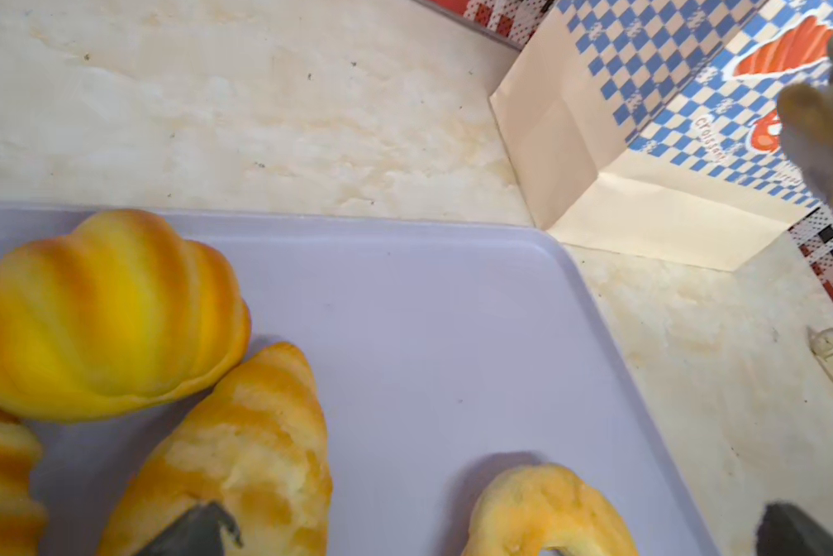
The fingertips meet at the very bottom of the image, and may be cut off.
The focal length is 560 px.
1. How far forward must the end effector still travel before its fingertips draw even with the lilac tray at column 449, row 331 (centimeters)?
20.0 centimeters
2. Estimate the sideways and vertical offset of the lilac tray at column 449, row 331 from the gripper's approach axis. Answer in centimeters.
2.1 centimeters left, 11.0 centimeters down
